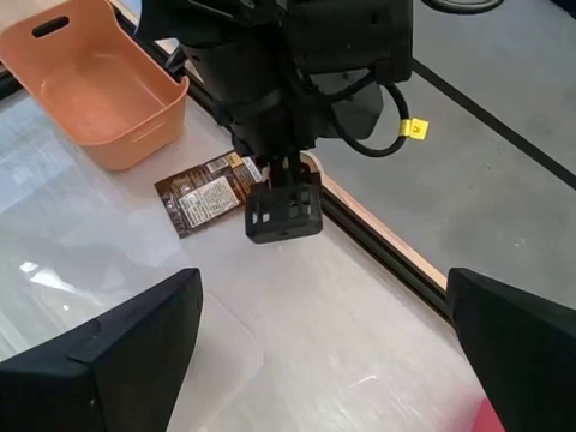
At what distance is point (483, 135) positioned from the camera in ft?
5.605

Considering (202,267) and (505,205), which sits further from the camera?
(505,205)

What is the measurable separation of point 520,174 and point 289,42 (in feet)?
5.712

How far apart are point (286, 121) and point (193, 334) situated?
0.206 meters

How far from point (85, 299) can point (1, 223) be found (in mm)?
136

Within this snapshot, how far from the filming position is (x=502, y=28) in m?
2.025

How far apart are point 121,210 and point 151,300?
41.0 cm

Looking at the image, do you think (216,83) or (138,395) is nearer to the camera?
(138,395)

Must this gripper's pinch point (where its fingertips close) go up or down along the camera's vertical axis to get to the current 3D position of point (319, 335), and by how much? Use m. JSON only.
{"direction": "down", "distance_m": 0.112}

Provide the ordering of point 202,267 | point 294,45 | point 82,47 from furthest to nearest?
point 82,47, point 202,267, point 294,45

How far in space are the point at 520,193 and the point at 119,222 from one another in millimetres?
1634

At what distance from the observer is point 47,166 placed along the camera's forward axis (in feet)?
1.544

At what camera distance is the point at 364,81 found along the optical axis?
244 millimetres

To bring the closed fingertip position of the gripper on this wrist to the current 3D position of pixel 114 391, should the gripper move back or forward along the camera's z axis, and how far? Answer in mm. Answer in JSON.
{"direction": "back", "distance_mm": 45}

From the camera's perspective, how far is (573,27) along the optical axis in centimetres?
209.7

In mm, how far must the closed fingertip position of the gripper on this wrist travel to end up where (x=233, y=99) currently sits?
175

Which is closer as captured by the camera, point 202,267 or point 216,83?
point 216,83

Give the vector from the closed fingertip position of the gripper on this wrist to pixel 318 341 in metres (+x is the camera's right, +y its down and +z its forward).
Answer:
(0.022, 0.117, 0.313)

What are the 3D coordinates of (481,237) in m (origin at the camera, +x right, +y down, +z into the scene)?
(0.749, 0.081, 1.494)

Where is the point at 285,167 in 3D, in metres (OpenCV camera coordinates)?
(-0.002, -0.038, 0.309)

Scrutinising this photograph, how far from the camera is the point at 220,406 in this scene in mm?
384

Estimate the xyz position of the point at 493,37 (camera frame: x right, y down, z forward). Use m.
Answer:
(1.061, -0.920, 1.986)

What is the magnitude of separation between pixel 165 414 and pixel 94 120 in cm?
49.6

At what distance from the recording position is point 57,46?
19.42 inches

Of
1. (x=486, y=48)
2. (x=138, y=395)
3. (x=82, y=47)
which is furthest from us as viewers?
(x=486, y=48)

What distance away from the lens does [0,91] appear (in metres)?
0.501

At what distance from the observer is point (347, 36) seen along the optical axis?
20.3 cm
